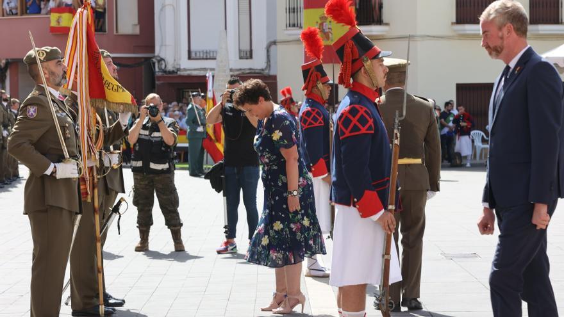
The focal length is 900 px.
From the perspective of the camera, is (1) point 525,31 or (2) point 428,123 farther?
(2) point 428,123

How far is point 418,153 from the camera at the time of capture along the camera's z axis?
7070 millimetres

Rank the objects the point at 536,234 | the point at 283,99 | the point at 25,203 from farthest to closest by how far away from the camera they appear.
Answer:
1. the point at 283,99
2. the point at 25,203
3. the point at 536,234

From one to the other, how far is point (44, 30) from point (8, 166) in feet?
52.4

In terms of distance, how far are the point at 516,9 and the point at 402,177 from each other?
2222 millimetres

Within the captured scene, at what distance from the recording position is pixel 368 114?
18.1 feet

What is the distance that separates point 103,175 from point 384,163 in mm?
2690

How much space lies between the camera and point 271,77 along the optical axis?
33062 millimetres

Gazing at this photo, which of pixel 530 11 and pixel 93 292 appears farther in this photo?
pixel 530 11

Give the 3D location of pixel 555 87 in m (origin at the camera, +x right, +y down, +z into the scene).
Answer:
(1.53, -0.40, 5.00)

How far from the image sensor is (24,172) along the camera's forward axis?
82.7 feet

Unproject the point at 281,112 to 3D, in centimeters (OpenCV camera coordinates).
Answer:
(0, -37, 729)

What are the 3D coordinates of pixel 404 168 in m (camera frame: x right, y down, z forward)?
(0.96, 0.08, 7.05)

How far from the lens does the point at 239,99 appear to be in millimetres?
7344

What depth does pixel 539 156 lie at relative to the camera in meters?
4.92

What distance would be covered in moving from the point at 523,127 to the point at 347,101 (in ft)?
3.69

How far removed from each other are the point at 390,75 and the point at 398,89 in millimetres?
125

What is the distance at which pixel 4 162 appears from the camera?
2070 cm

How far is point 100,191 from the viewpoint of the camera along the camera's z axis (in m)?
7.56

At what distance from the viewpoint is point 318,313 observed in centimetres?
727

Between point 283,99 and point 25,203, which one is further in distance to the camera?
point 283,99

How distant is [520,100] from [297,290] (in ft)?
9.55

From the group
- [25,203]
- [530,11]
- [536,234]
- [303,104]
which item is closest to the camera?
[536,234]
